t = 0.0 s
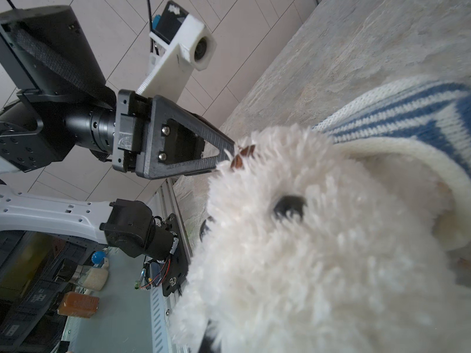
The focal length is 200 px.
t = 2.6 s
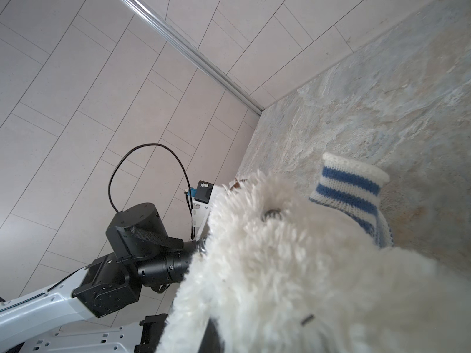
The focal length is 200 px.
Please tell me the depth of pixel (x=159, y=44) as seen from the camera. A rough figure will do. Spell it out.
seventy-four centimetres

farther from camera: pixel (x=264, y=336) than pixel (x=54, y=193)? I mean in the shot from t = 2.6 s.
no

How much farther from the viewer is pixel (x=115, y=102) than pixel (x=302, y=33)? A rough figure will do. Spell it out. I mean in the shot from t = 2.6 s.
eleven centimetres

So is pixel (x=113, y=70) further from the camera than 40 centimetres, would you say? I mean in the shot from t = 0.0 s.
yes

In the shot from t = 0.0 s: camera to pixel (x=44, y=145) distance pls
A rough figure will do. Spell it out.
twenty centimetres

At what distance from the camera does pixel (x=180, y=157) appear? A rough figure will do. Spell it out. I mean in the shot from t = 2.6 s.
seventy-six centimetres

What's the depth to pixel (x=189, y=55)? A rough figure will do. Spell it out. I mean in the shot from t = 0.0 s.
nineteen centimetres

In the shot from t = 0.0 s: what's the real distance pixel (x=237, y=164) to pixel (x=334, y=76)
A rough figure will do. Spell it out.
forty-one centimetres

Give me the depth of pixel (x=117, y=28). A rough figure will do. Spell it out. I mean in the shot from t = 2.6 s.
sixty-nine centimetres

